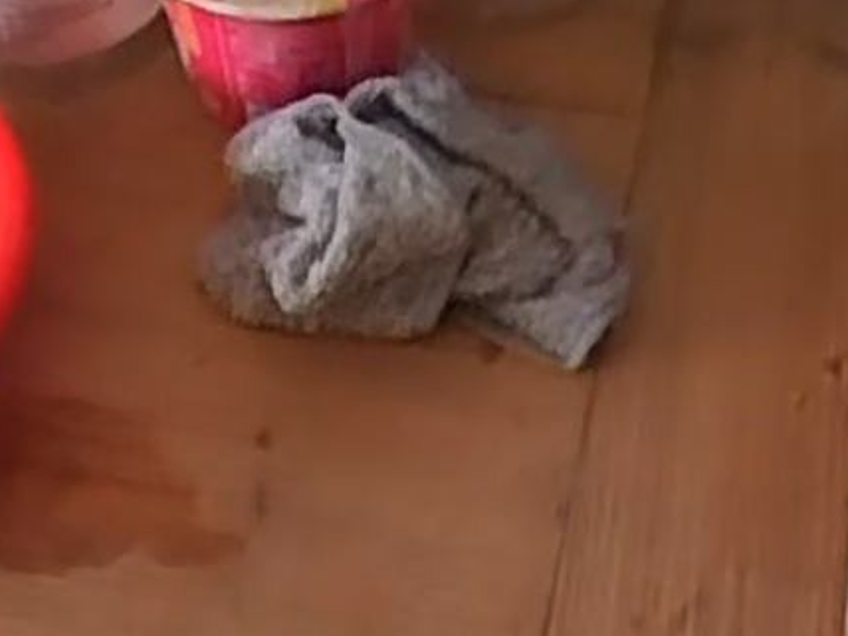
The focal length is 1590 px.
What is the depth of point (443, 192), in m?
0.480
